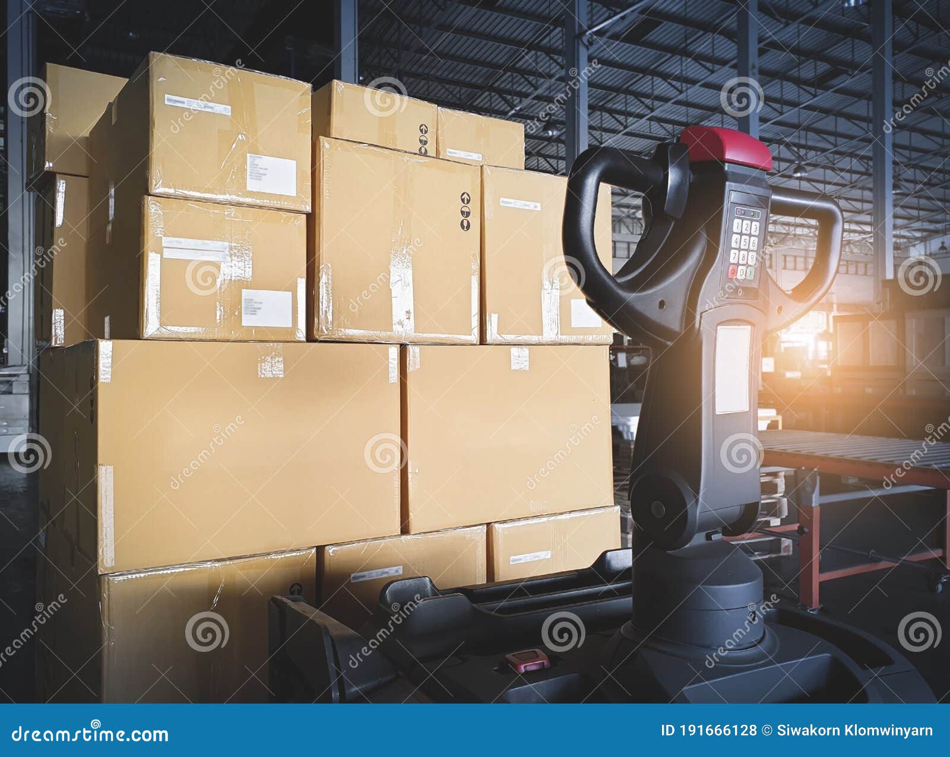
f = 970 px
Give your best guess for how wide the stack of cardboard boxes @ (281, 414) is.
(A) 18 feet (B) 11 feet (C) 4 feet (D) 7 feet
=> (C)
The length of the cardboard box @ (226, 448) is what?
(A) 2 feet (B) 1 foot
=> (A)
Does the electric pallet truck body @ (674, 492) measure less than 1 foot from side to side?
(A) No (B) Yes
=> (A)
